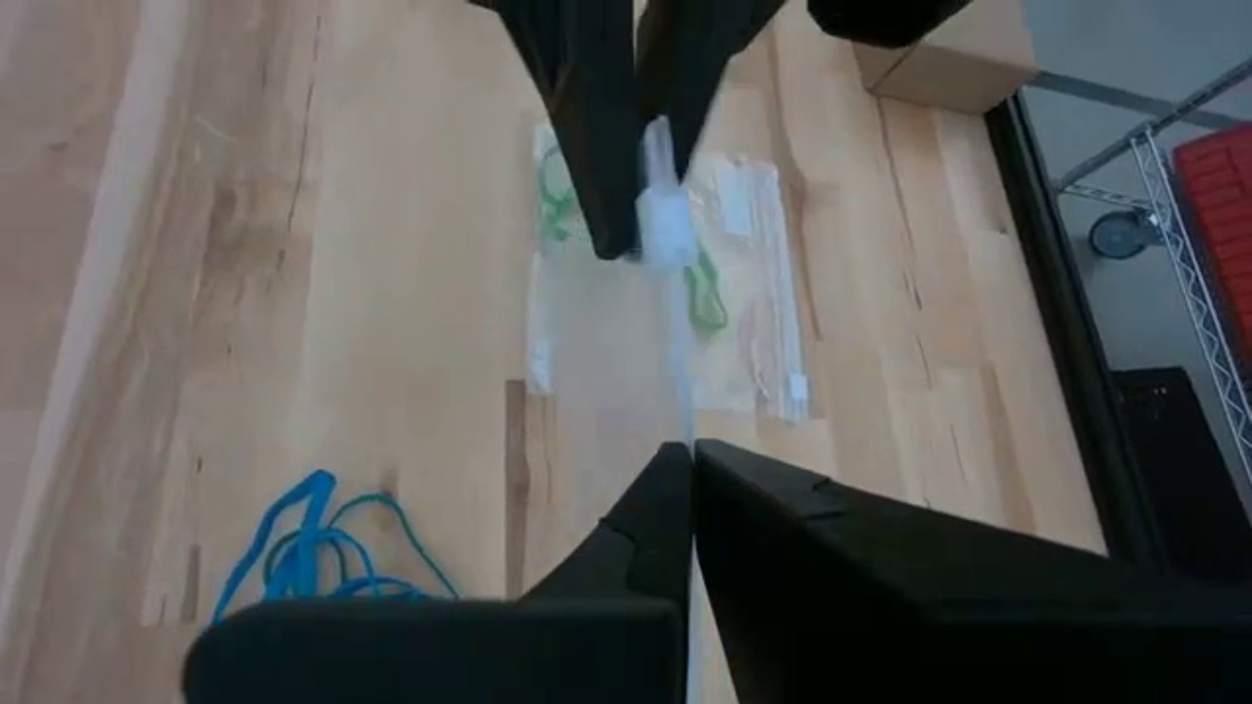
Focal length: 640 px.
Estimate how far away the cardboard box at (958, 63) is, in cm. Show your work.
True size: about 11.0 cm
Opposite edges: (879, 95), (1030, 36)
Size in pixels = sqrt((1030 - 879)^2 + (95 - 36)^2) = 162 px
Distance from the camera = focal length * true size / size in pixels = 640 * 11.0 / 162 = 43.5 cm
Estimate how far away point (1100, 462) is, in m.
0.39
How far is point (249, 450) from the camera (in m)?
0.26
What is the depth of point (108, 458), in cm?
24.4
